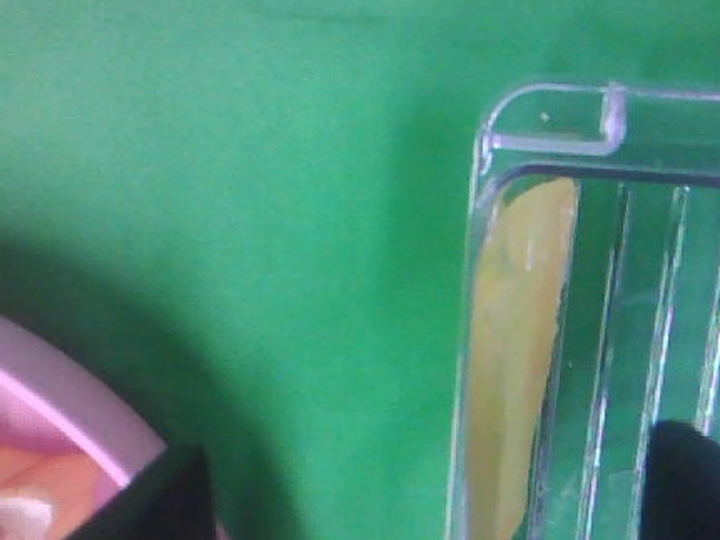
**Question:** Report the point-to-point distance between the surface at column 522, row 114 and the surface at column 171, row 278.
**Answer:** ~0.090 meters

**Question:** What depth does the camera see the surface at column 545, row 340 at?
**Answer:** ~0.182 meters

**Question:** Looking at this photo, would you say the surface at column 171, row 278 is nearer to the camera than the surface at column 522, row 114? Return a boolean.
**Answer:** false

**Question:** Distance of the surface at column 79, row 515 from the lens?
**Answer:** ~0.195 meters

